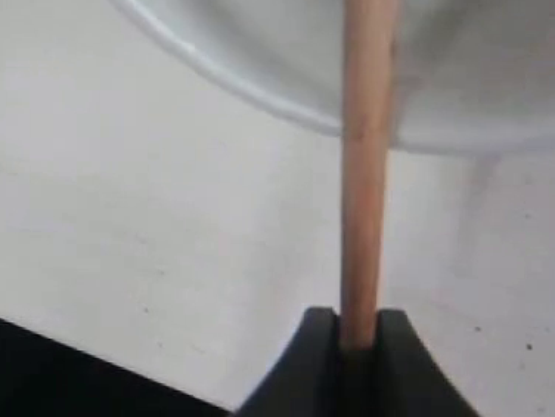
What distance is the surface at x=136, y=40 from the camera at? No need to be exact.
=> 16 cm.
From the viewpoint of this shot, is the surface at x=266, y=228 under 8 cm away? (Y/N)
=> N.
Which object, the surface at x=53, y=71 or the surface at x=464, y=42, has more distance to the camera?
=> The surface at x=53, y=71.
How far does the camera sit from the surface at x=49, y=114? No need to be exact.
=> 18 cm.
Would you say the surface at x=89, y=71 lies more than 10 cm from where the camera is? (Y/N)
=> Y.
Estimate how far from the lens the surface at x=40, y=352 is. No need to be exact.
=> 22 cm.
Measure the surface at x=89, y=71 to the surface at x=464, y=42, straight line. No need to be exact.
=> 9 cm.
